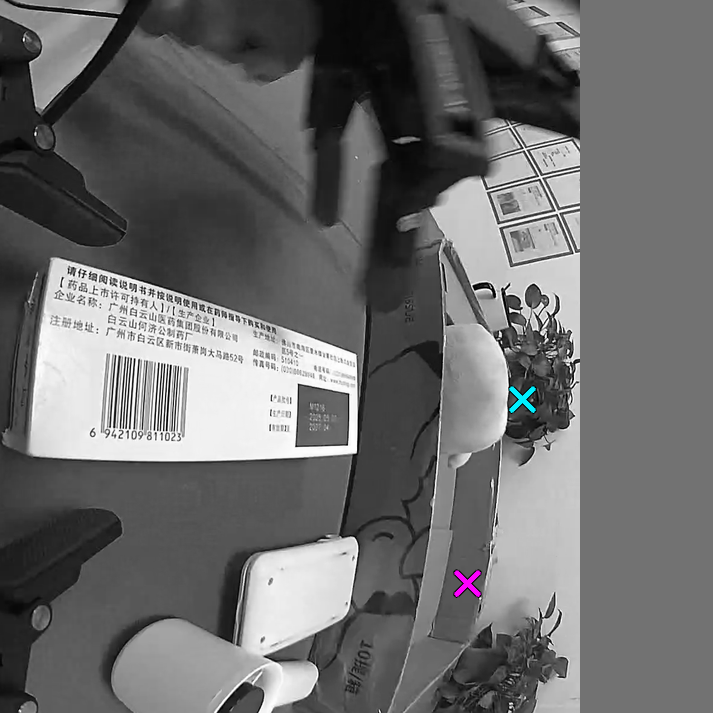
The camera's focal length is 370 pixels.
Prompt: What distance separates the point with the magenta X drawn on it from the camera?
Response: ~18.0in

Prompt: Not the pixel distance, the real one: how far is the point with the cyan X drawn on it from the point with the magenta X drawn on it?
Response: ~30.6in

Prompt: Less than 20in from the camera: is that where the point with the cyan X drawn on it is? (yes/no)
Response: no

